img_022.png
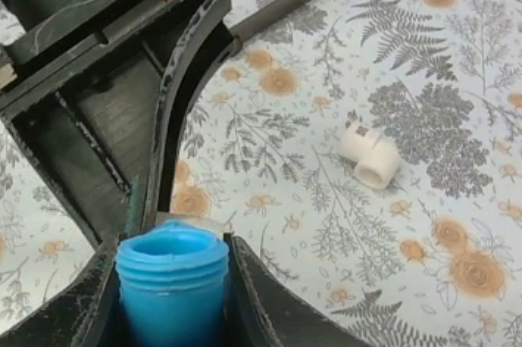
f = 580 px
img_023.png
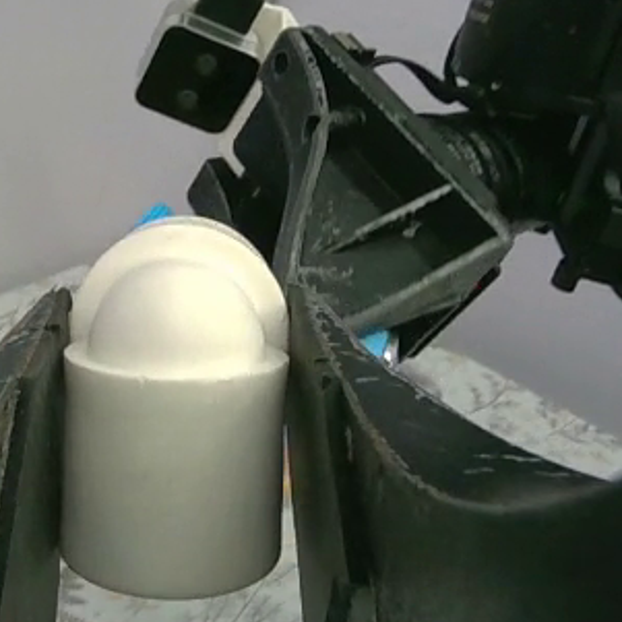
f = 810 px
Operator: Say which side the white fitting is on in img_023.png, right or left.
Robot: left
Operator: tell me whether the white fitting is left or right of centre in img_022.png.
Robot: right
